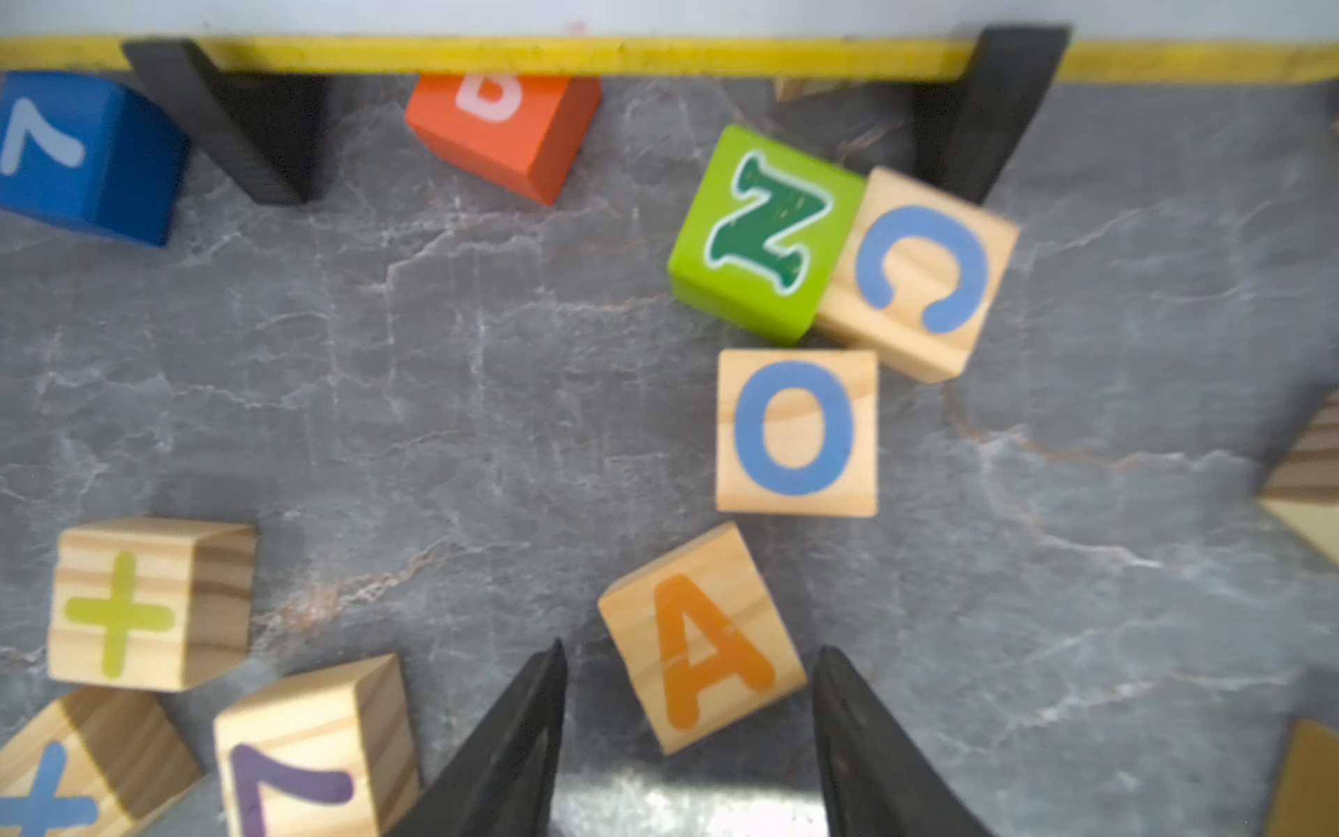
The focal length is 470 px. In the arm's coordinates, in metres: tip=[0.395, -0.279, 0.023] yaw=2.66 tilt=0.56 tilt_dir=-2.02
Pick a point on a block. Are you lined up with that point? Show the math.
Block: pixel (700, 637)
Where the gripper would land: (674, 678)
Offset right in the image ≈ 0.005 m
Offset up in the image ≈ 0.009 m
Image right, in the arm's axes = (cos(yaw), sin(yaw)) = (cos(2.66), sin(2.66)) = (-0.886, 0.463)
Image up, in the arm's axes = (-sin(yaw), cos(yaw)) = (-0.463, -0.886)
Move = offset right · image right + offset up · image up = 0.005 · (-0.886, 0.463) + 0.009 · (-0.463, -0.886) = (-0.009, -0.006) m
Goal = tip + move = (0.395, -0.279) + (-0.009, -0.006) = (0.386, -0.285) m
Distance to move = √((-0.009)² + (-0.006)²) = 0.011 m
Lined up (within 0.02 m)? 0.011 < 0.02, so yes
